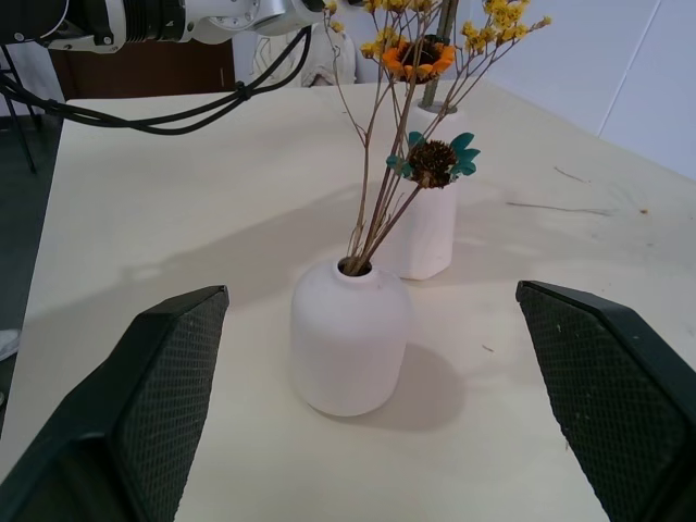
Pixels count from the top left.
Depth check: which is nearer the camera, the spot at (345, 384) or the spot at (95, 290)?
I'd say the spot at (345, 384).
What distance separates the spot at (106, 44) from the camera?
Roughly 286 mm from the viewpoint.
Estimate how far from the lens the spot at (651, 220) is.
The depth is 499 mm.
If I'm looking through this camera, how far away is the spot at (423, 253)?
Approximately 361 mm.
